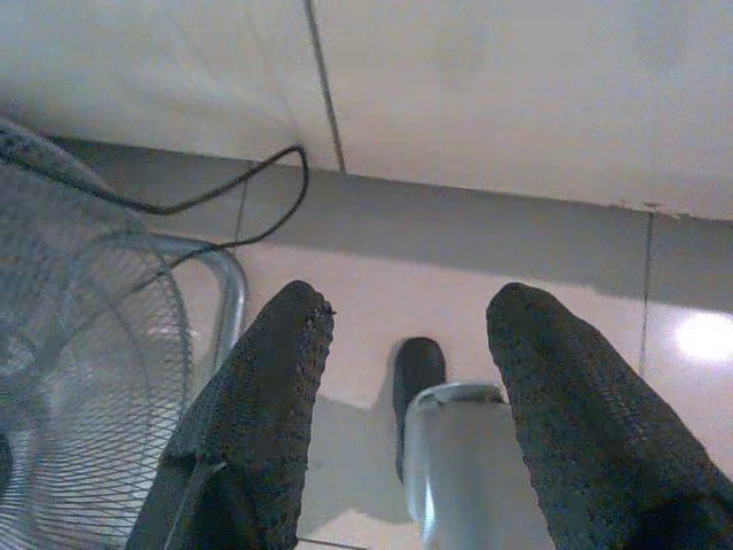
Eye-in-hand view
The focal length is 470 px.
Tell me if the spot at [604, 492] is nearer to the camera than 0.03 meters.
no

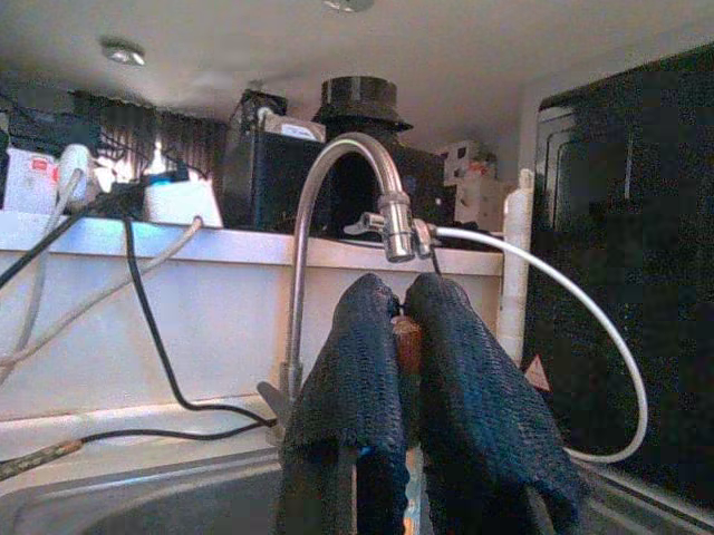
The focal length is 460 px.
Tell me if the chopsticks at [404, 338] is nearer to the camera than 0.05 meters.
no

